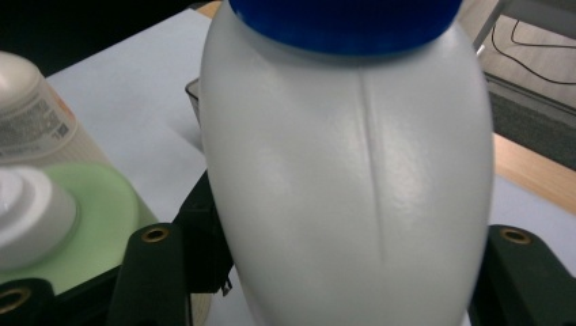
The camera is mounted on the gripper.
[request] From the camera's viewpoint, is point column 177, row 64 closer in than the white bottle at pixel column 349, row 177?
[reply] No.
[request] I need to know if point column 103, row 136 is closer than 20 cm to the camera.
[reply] No.
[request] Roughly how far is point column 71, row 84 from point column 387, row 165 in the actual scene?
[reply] 53 cm or so.
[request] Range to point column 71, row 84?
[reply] About 45 cm.
